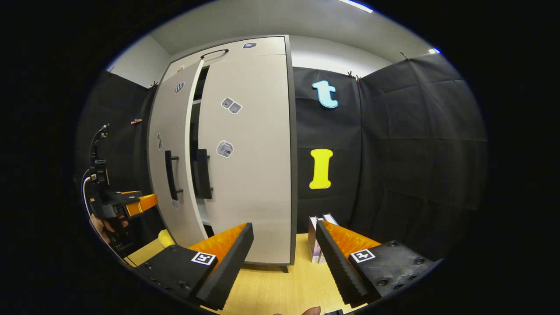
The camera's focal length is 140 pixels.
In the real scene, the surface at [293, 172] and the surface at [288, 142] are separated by 0.084m, point to point.
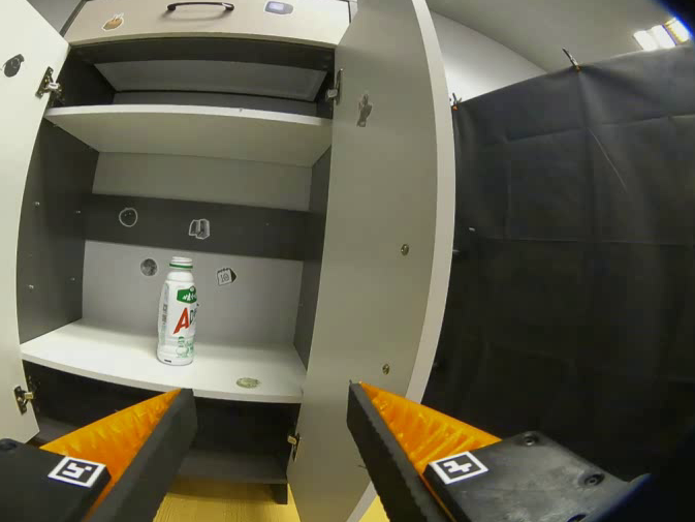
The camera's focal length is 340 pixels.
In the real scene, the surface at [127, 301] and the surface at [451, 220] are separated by 0.668m, point to point.
